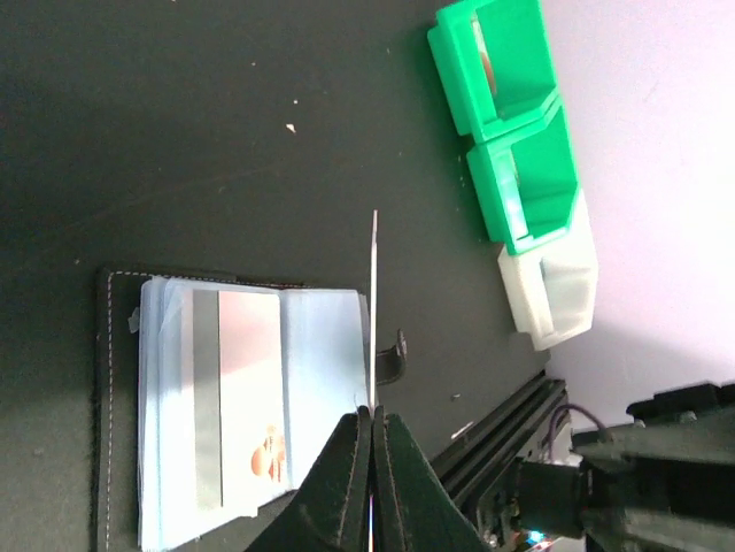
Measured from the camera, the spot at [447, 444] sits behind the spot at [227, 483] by 18.2 cm.
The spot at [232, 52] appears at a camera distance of 22.0 cm.
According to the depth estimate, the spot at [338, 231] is 27.4 cm from the camera.
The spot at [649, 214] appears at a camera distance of 63.5 cm.
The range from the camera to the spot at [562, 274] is 61.5 cm.
